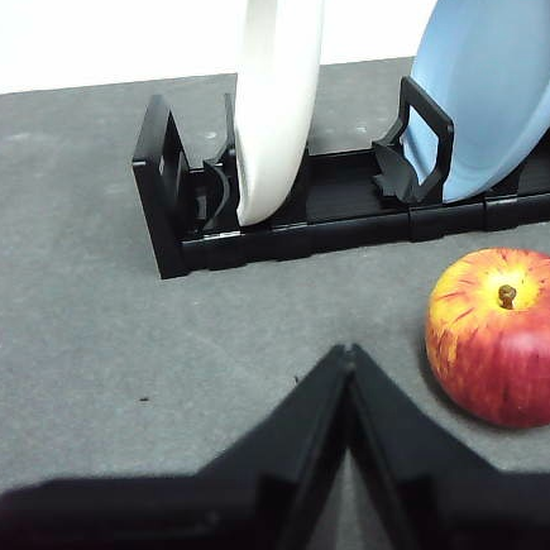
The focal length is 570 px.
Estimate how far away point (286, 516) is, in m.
0.068
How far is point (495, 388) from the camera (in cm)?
22.5
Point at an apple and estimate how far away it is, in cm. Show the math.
Position in the image: (513, 335)
Endpoints: (515, 248), (515, 427)
Size in pixels = 427 − 248 = 179 px
Physical size ≈ 7.5 cm
Depth = focal length × physical size / size in pixels = 570 × 7.5 / 179 = 23.9 cm
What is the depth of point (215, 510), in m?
0.053
